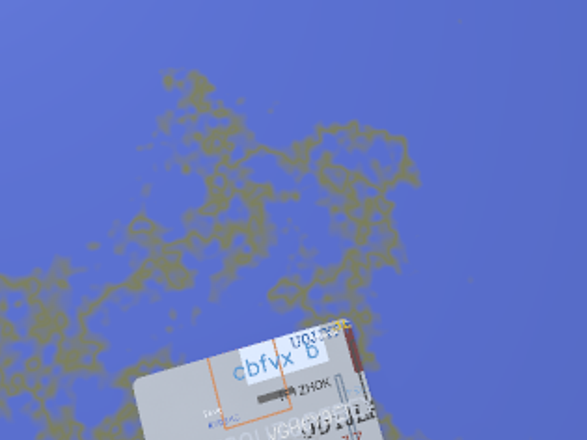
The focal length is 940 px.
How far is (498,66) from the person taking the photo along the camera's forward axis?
1.319 feet

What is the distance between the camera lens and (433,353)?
37.7cm

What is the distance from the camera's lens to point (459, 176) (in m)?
0.392

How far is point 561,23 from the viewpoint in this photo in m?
0.408

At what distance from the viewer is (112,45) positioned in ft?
1.287

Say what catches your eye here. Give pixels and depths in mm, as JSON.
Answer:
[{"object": "card", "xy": [254, 414], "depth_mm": 368}]

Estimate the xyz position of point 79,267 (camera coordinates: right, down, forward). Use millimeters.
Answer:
(-82, 18, 375)

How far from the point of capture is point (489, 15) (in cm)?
40.6

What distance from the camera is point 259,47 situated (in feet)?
1.301

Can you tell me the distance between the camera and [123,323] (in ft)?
1.220
